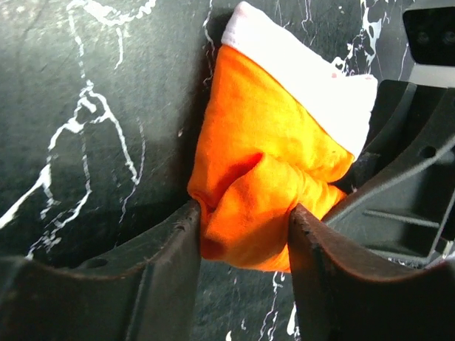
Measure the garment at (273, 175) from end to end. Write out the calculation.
Physical span ≈ 10.2 cm
Endpoints: (252, 268), (303, 45)
Span in pixels = √((303 − 252)² + (268 − 45)²) = 229 px
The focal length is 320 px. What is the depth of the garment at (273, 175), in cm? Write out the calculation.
Depth = focal length × physical span / span in pixels = 320 × 10.2 / 229 = 14.3 cm
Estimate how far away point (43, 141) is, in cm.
10.1
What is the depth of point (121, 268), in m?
0.070
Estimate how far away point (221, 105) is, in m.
0.131
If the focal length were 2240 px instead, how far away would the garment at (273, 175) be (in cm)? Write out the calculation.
Depth = focal length × physical span / span in pixels = 2240 × 10.2 / 229 = 99.8 cm
